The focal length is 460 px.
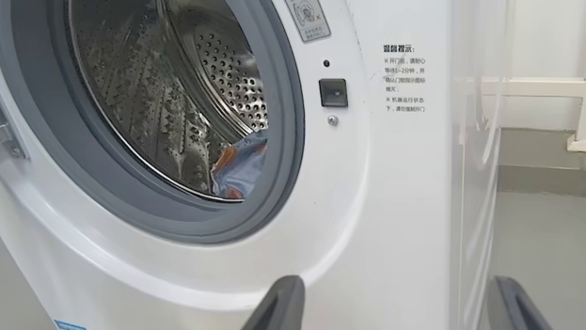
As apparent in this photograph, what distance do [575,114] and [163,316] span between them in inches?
39.58

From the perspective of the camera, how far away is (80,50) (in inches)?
22.56

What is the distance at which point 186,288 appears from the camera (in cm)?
54.8

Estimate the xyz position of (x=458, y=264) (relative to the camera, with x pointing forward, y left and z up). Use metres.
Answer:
(0.391, -0.147, -0.089)

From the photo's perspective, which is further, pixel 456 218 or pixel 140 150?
pixel 140 150

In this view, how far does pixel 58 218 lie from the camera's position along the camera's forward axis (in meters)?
0.59

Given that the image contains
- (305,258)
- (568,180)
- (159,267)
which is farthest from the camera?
(568,180)

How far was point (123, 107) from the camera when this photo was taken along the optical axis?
2.103 feet

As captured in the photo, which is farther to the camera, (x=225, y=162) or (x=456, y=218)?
(x=225, y=162)

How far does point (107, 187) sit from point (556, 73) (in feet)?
3.11

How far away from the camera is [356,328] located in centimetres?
43.3

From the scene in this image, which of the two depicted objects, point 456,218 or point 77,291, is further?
point 77,291

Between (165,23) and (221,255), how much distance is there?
1.526ft

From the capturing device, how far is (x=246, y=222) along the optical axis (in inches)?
18.06

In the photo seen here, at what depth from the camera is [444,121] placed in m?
0.31

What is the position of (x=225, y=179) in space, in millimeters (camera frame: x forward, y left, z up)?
(586, 80, -19)

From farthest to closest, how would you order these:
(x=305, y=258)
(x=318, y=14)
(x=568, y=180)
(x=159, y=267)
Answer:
1. (x=568, y=180)
2. (x=159, y=267)
3. (x=305, y=258)
4. (x=318, y=14)

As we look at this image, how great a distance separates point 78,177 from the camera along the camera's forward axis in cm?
54.5

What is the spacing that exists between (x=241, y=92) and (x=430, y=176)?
49.7 cm

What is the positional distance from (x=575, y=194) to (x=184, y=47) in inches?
33.80

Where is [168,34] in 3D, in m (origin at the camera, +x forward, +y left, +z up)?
(0.823, 0.197, 0.210)

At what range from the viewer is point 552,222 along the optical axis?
34.76 inches

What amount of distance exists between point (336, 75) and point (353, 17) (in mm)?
53
